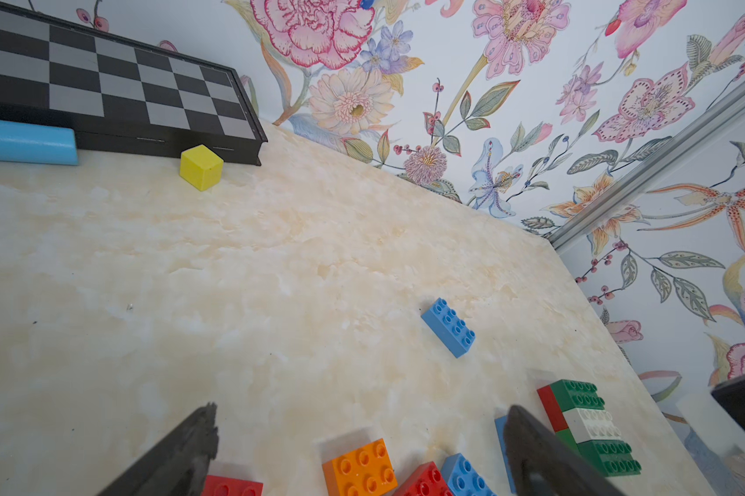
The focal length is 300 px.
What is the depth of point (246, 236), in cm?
31.6
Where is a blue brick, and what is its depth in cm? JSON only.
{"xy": [449, 326], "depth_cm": 35.3}
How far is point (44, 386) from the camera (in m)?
0.178
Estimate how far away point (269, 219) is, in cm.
34.7
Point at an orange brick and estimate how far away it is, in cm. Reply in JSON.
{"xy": [358, 475], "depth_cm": 21.2}
